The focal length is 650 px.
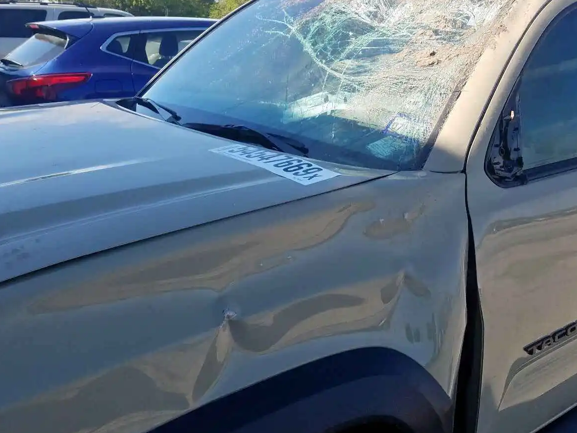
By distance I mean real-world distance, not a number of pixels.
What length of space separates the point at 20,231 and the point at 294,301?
1.81 feet

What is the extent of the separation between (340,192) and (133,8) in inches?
1612

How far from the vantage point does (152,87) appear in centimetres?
291

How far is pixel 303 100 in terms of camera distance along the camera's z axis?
7.22 ft

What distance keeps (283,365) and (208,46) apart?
1.97m

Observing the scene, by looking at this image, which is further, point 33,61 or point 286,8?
point 33,61

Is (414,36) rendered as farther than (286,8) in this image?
No

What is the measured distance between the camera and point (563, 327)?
75.7 inches

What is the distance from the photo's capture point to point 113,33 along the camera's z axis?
22.9 feet

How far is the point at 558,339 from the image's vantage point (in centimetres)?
192

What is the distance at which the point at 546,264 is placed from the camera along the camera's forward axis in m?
1.79

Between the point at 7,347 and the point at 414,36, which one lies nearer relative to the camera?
the point at 7,347

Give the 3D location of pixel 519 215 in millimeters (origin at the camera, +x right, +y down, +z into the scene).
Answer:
(622, -3, 1735)

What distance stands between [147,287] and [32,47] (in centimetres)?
682

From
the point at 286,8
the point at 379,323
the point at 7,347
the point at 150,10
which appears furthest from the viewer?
the point at 150,10

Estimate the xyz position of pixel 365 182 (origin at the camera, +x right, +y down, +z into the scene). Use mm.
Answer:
(188, -83, 1596)

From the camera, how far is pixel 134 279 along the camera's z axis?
1.19 meters

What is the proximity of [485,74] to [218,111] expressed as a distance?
3.19 ft

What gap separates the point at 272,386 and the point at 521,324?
83cm

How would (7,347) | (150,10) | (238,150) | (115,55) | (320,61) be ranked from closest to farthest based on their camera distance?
(7,347), (238,150), (320,61), (115,55), (150,10)

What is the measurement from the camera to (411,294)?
1503mm

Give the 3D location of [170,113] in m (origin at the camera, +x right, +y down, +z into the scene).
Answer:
(-0.44, -0.38, 2.48)

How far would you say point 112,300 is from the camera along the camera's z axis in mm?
1159
